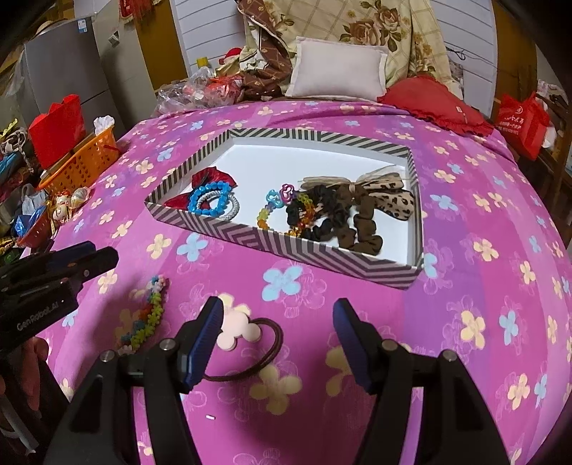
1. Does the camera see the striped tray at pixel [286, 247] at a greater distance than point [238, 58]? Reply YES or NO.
NO
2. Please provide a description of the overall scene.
A table covered with a purple floral cloth holds a striped tray containing hair ties and other colourful bands, with a few more bands lying on the cloth in front of it. Black gripper fingers are visible at the bottom of the view, and another black device extends in from the left. Cushions, bags and an orange basket can be seen around the table.
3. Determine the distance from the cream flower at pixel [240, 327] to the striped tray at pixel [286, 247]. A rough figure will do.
It comes to 8 cm.
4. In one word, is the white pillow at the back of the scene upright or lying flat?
Upright
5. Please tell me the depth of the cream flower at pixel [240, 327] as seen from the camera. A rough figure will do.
I'd estimate 17 cm.
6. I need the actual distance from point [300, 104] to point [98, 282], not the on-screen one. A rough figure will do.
My estimate is 62 cm.
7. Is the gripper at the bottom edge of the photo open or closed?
The gripper is open.
